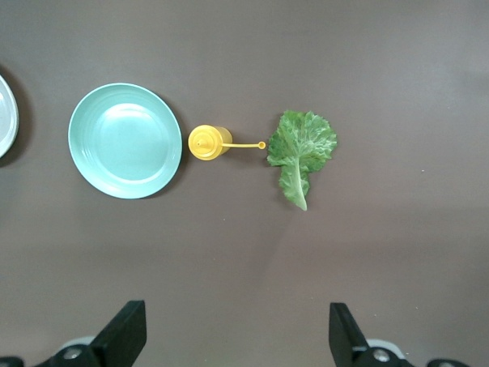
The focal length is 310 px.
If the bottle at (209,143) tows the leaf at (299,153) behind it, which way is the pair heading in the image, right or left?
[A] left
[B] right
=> A
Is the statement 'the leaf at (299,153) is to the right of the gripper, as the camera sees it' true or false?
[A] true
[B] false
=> A
